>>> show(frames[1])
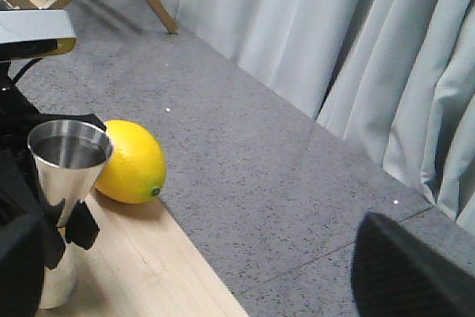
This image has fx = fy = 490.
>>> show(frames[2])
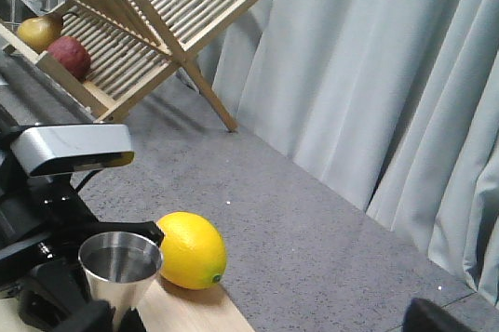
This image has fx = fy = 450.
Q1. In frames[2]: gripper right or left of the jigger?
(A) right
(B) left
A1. (A)

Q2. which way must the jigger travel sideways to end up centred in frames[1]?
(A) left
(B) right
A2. (B)

